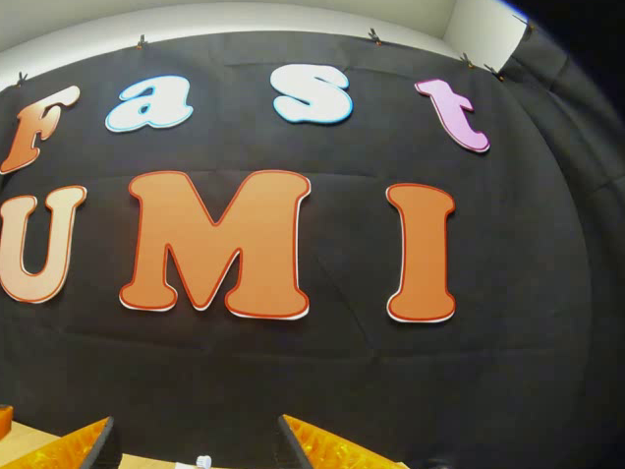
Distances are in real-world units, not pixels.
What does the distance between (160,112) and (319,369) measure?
28.88 inches

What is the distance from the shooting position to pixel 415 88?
73.5cm

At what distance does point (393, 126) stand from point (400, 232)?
28.4 cm

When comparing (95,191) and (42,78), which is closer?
(95,191)

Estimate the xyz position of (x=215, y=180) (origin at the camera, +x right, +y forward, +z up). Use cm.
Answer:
(-18.0, 58.8, 12.2)

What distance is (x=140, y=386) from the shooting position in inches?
18.47

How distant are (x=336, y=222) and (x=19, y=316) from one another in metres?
0.740

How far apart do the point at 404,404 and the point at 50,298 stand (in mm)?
786

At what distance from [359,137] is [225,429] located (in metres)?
0.718

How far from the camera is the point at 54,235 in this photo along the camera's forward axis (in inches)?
20.71

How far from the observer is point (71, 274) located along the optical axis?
50.4 cm

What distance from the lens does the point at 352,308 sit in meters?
0.543

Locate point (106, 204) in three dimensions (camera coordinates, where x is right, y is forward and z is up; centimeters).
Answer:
(-41.7, 55.6, 8.9)

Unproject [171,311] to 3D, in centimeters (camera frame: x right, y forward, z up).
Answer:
(-25.0, 50.9, -15.6)

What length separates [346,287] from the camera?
1.803 feet

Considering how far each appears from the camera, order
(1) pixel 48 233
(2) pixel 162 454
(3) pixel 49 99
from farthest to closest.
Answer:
(3) pixel 49 99, (1) pixel 48 233, (2) pixel 162 454

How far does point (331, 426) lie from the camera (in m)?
0.501

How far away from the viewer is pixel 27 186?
56.4 cm

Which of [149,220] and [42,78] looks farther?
[42,78]

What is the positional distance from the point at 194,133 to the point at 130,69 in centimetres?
45.0

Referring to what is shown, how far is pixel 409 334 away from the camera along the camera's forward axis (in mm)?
545

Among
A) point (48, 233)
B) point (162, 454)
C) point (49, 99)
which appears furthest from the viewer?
point (49, 99)

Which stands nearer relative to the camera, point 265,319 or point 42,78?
point 265,319
